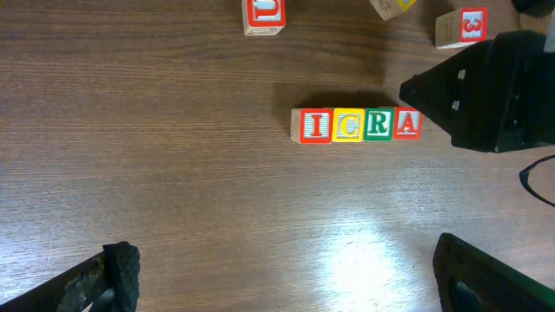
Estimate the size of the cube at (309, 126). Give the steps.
Real size ≈ 3.6 cm
Opposite edges: (291, 126), (331, 126)
Size in pixels = 331 − 291 = 40 px
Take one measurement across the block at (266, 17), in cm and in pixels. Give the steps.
Real size ≈ 3.4 cm
Opposite edges: (243, 17), (285, 17)
Size in pixels = 285 − 243 = 42 px
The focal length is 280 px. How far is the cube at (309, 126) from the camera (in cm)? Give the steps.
Depth = focal length × real size ÷ size in pixels = 280 × 3.6 ÷ 40 = 25.2 cm
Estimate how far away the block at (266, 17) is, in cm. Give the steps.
Depth = focal length × real size ÷ size in pixels = 280 × 3.4 ÷ 42 = 22.7 cm
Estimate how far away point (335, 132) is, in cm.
25.1
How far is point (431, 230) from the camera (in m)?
0.333
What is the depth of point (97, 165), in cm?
24.1
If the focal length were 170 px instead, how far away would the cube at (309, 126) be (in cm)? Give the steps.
Depth = focal length × real size ÷ size in pixels = 170 × 3.6 ÷ 40 = 15.3 cm
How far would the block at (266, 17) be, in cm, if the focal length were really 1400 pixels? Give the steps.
Depth = focal length × real size ÷ size in pixels = 1400 × 3.4 ÷ 42 = 113.3 cm
